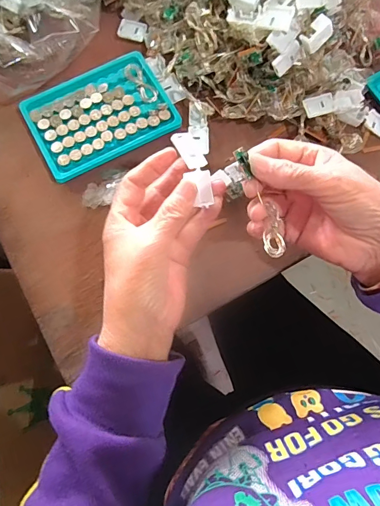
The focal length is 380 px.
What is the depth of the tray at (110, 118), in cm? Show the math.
Endpoints: (36, 145), (161, 86)
Real span ≈ 13.5 cm
Span in the image = √((161 - 36)² + (145 - 86)²) = 138 px
Depth = focal length × real span / span in the image = 380 × 13.5 / 138 = 37.2 cm
